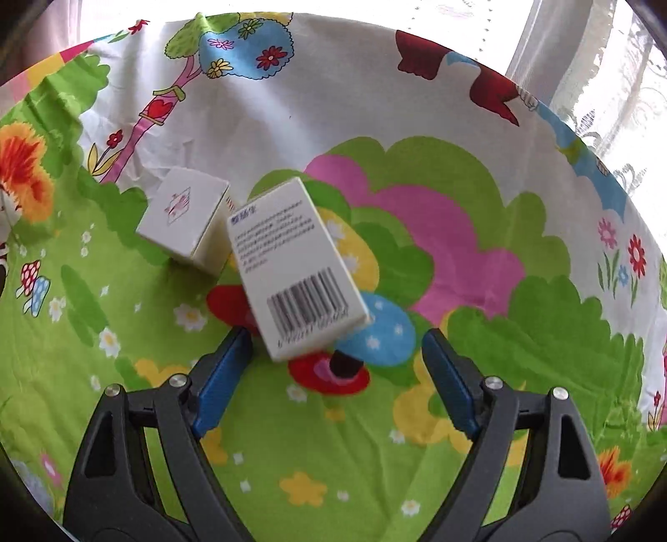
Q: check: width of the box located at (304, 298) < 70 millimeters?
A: yep
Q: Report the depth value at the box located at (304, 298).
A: 9.0 centimeters
